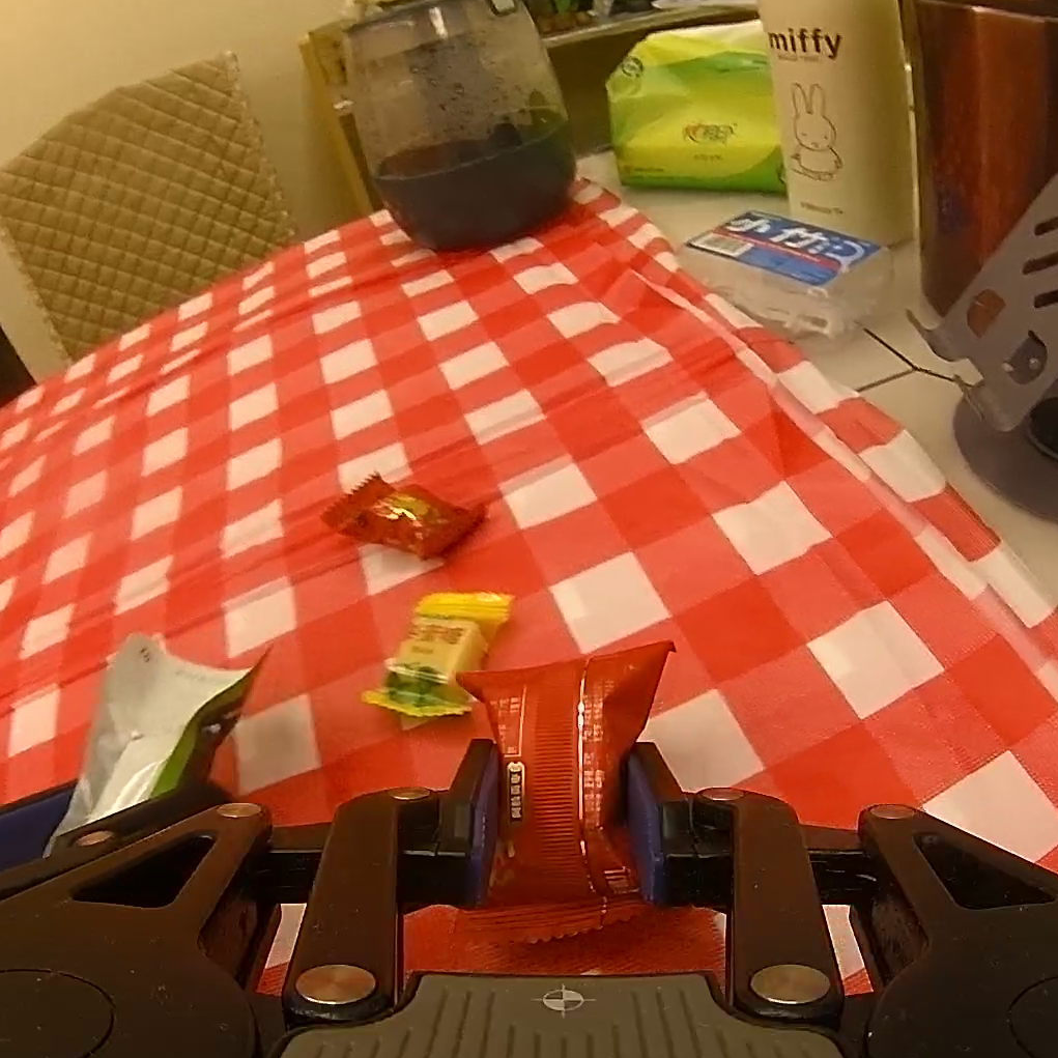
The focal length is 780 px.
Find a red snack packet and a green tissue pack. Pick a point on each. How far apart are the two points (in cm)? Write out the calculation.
Red snack packet: at (566, 725), depth ~ 13.4 cm
Green tissue pack: at (693, 108), depth ~ 41.0 cm
Gap in the image plane ~ 32.3 cm
Depth gap = 41.0 - 13.4 = 27.6 cm
Total distance = sqrt(gap in the image plane**2 + depth gap**2) = sqrt(32.3**2 + 27.6**2) = 42.5 cm
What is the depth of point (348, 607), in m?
0.252
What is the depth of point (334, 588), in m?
0.260
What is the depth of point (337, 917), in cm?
6.7
